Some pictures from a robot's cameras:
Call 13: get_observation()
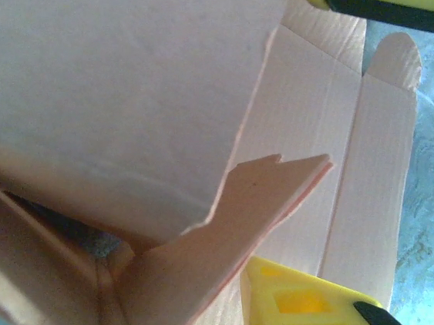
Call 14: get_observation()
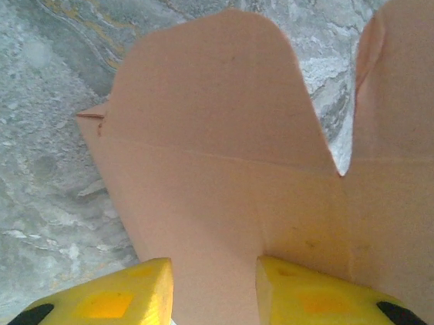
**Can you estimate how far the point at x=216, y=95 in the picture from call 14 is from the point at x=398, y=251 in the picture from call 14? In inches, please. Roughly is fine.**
2

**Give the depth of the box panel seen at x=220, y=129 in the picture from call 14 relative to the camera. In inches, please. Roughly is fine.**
3

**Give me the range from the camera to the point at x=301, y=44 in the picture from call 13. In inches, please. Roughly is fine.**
8

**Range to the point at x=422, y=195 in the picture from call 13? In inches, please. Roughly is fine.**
8

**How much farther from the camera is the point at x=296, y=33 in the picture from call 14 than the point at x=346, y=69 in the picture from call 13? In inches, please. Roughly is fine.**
3

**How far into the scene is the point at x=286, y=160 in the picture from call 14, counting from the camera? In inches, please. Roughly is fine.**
3

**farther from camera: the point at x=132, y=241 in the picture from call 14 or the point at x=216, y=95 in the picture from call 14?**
point at x=132, y=241 in the picture from call 14

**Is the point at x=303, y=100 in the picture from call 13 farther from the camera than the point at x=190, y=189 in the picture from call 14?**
Yes.

